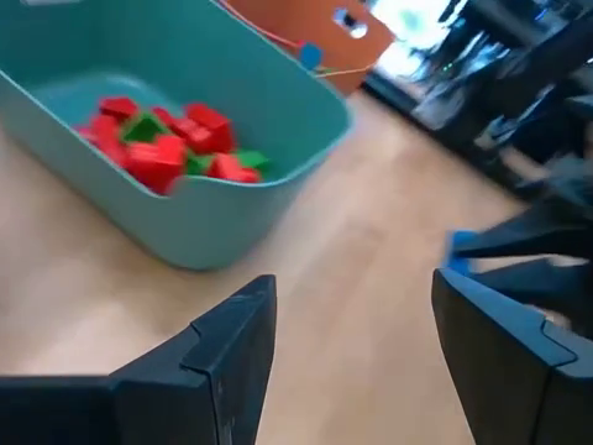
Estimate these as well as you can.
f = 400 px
**If you measured straight from the point at x=562, y=48 to the point at x=550, y=355 with a ruler, what would you get?
A. 88.5 centimeters
B. 56.4 centimeters**
B

**How far away from the viewer does the point at x=12, y=145 sit?
A. 32.9 centimeters
B. 22.7 centimeters**
A

**How far away from the viewer does the point at x=414, y=313 sit?
A. 60.7 centimeters
B. 38.3 centimeters**
B

**Give me the depth of the point at x=550, y=355.
A. 5.9 centimeters
B. 14.8 centimeters
C. 9.4 centimeters
D. 23.5 centimeters**
A

**distance from camera to the point at x=562, y=48?
A. 48.2 centimeters
B. 80.0 centimeters
C. 133.0 centimeters**
A

**Which of the point at x=277, y=385 or the point at x=534, y=347 is the shorter distance from the camera?
A. the point at x=277, y=385
B. the point at x=534, y=347**
B

